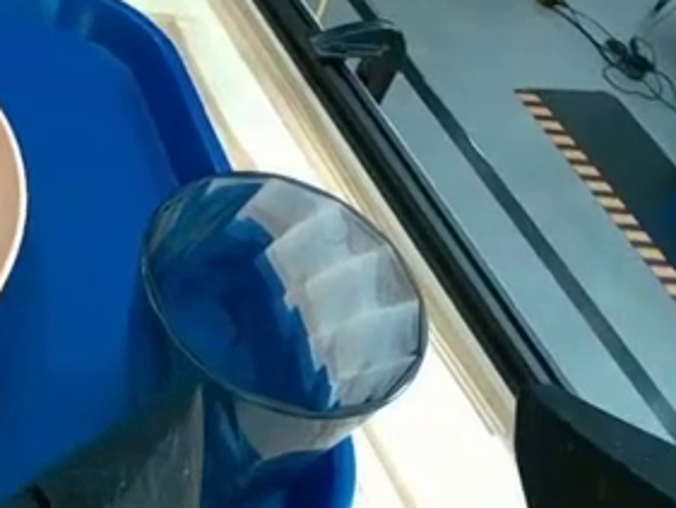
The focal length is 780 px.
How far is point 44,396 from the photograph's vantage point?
0.29 meters

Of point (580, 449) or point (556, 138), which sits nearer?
point (580, 449)

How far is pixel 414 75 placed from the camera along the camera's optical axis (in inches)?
89.59

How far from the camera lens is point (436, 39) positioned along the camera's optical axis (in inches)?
97.82

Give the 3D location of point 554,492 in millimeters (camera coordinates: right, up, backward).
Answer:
(25, -28, -92)

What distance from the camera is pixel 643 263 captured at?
2149 mm

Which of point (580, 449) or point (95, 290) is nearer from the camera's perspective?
point (580, 449)

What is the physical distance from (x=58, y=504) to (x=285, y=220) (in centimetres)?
19.2

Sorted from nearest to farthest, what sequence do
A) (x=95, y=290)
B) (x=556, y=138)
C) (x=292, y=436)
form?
(x=292, y=436)
(x=95, y=290)
(x=556, y=138)

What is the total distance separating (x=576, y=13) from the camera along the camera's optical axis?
3.10 metres

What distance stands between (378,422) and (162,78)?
0.22m

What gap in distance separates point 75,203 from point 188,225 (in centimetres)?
14.5

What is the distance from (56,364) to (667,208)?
2.38 meters

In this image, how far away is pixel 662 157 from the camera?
260.0 centimetres

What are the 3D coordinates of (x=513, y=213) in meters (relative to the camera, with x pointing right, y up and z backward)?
(0.450, 0.104, -2.046)

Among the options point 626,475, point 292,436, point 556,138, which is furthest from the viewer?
point 556,138

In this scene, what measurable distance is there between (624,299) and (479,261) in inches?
66.92

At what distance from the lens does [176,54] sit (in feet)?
1.43

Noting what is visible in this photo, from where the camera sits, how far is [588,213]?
7.205 ft

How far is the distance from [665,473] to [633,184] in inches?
98.61

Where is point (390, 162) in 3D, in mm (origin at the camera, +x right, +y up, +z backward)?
(31, 54, -468)

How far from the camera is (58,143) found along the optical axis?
0.38 meters
